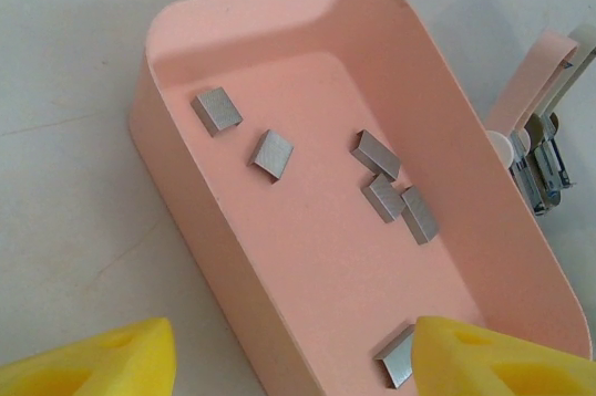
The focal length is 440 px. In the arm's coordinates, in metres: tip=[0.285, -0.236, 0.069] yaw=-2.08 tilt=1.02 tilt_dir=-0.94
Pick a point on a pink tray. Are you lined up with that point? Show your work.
Pink tray: pixel (316, 282)
Going straight down, the gripper lands at: (195, 352)
Offset right in the image ≈ 0.045 m
Offset up in the image ≈ 0.026 m
Image right, in the arm's axes = (cos(yaw), sin(yaw)) = (cos(-2.08), sin(-2.08)) = (-0.487, -0.873)
Image up, in the arm's axes = (-sin(yaw), cos(yaw)) = (0.873, -0.487)
Move = offset right · image right + offset up · image up = 0.045 · (-0.487, -0.873) + 0.026 · (0.873, -0.487) = (0.001, -0.052) m
Target = tip + move = (0.285, -0.236) + (0.001, -0.052) = (0.286, -0.288) m
Distance to move = √(0.001² + (-0.052)²) = 0.052 m
Lined up (within 0.02 m)? 0.052 ≥ 0.02, so no
